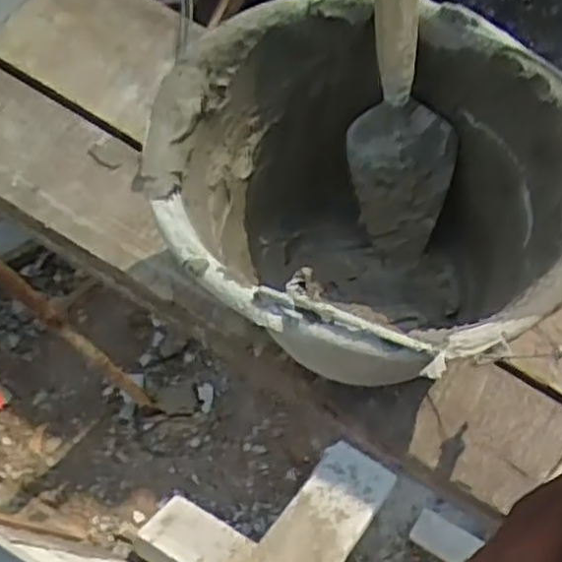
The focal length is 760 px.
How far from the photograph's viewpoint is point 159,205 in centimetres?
50.5

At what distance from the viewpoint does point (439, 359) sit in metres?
0.437

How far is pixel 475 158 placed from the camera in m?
0.602

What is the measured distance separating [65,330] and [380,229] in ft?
5.334

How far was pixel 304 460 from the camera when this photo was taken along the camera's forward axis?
2591 mm

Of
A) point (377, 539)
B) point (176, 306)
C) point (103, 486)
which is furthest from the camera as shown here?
point (103, 486)

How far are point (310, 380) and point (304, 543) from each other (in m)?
1.513

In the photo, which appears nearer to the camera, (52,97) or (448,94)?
(448,94)

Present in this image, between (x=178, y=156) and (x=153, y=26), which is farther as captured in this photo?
(x=153, y=26)

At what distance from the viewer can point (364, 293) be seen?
67.5cm

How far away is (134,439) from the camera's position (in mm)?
2716

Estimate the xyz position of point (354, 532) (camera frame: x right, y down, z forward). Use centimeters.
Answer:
(20.2, 69.7, 205.3)

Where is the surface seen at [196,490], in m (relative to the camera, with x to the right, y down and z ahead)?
(-0.290, 0.719, 2.605)

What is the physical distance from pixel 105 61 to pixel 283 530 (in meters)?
1.528

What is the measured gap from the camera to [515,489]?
608 mm

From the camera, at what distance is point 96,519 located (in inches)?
101.24

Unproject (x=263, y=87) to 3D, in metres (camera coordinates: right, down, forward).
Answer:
(-0.012, -0.145, 0.601)

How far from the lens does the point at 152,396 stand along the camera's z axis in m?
2.703

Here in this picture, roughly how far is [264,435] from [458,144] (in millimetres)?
2135

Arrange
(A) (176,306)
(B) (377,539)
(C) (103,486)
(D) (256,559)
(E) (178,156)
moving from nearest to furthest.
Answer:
(E) (178,156) → (A) (176,306) → (D) (256,559) → (B) (377,539) → (C) (103,486)

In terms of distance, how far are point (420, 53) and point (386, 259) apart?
0.595 feet

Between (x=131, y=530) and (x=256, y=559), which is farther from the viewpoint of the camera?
(x=131, y=530)

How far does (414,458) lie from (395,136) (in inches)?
10.52
